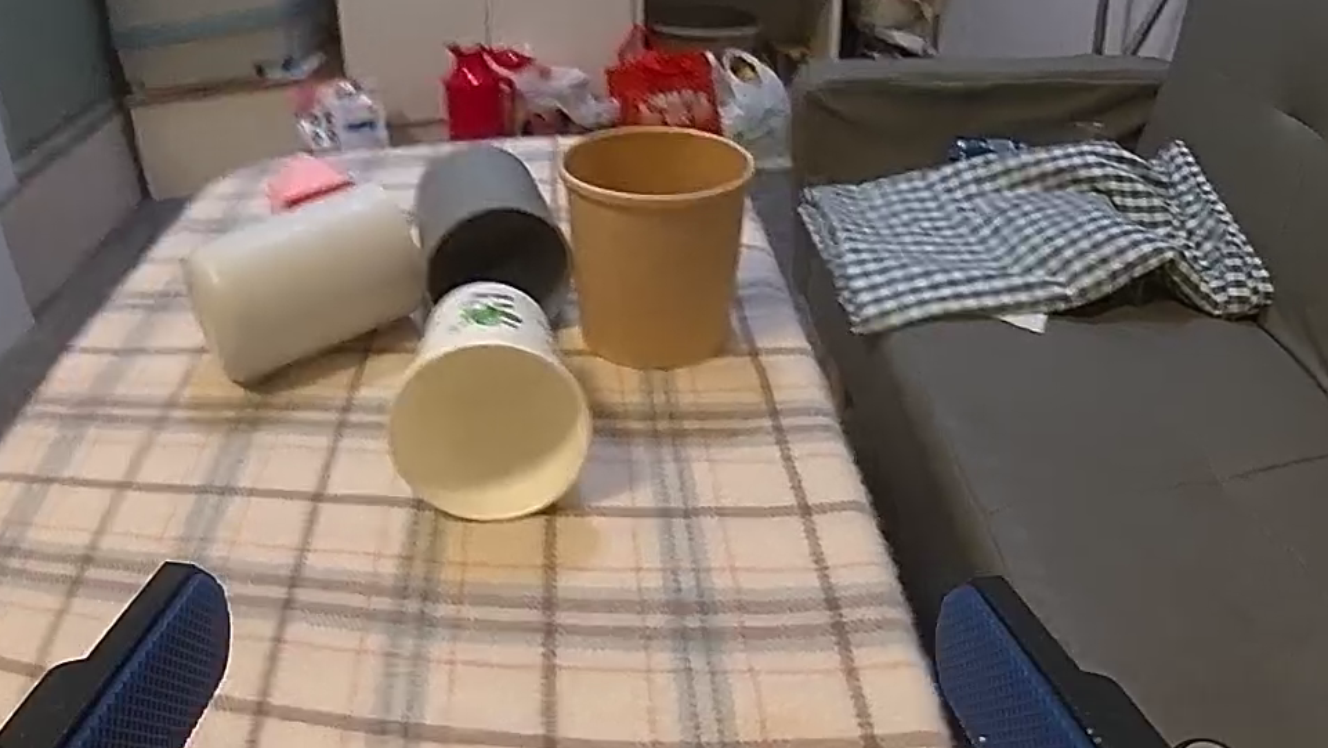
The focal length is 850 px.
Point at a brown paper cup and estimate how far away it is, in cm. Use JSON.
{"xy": [658, 245], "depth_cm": 35.4}
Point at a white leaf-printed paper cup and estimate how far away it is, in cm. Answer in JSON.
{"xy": [492, 418], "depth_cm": 30.0}
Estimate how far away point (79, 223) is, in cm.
169.1
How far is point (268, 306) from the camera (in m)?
0.369
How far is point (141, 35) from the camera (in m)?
1.770
